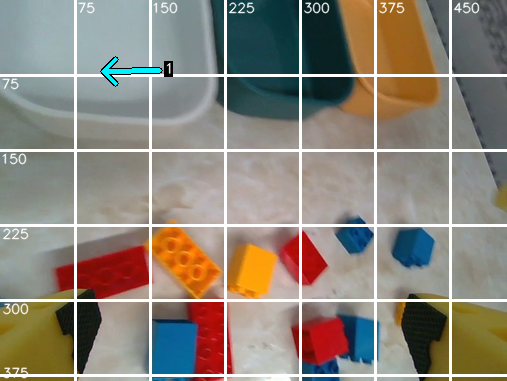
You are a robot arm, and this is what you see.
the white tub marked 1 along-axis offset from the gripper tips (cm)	24
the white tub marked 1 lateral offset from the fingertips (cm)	left by 14
